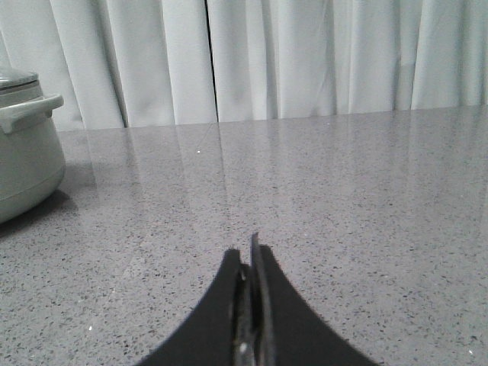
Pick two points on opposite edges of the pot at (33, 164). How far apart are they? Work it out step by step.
Real span ≈ 14.8 cm
Opposite edges: (32, 72), (32, 207)
Apparent span = 207 - 72 = 135 px
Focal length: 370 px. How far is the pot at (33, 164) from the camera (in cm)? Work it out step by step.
Depth = focal length × real span / apparent span = 370 × 14.8 / 135 = 40.6 cm
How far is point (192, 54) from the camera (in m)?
0.734
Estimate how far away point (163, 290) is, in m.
0.277
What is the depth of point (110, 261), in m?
0.319
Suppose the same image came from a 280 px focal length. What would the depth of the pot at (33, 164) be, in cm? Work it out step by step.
Depth = focal length × real span / apparent span = 280 × 14.8 / 135 = 30.7 cm
